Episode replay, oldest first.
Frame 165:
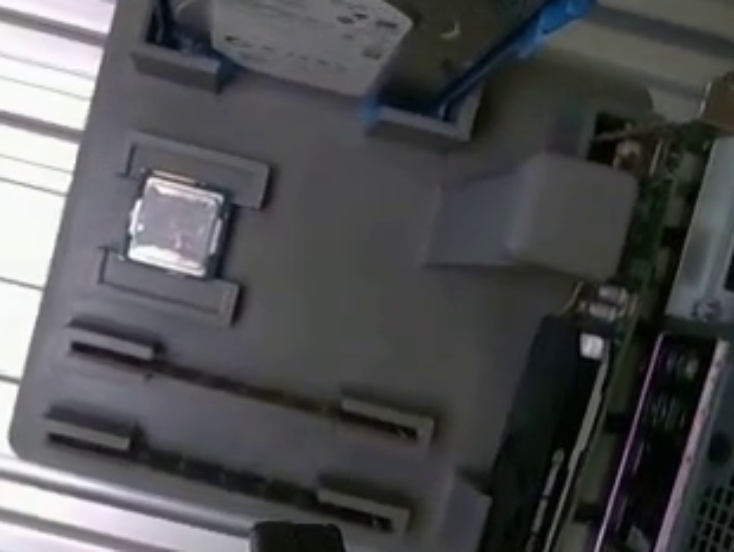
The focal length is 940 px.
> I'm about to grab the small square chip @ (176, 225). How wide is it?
Approximately 1.4 inches
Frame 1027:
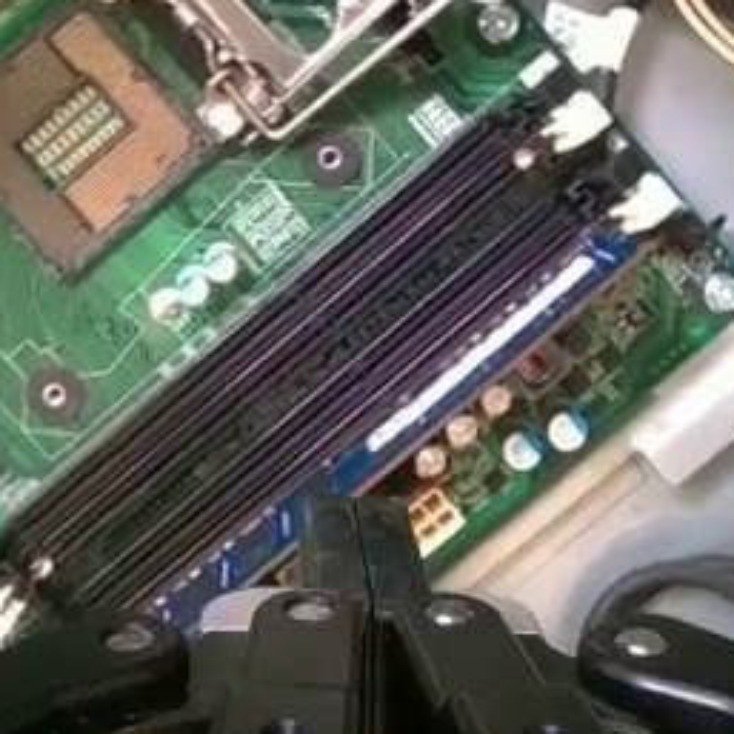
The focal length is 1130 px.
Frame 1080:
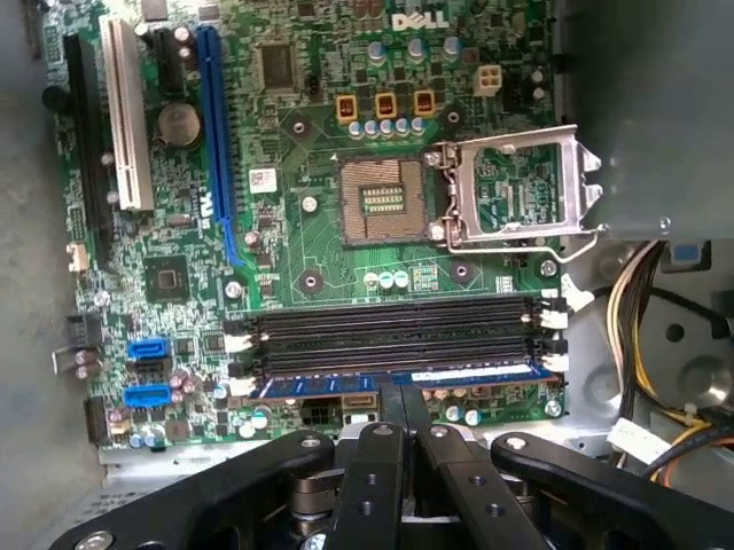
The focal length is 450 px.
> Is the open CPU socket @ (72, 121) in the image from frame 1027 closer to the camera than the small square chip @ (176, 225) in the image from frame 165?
Yes
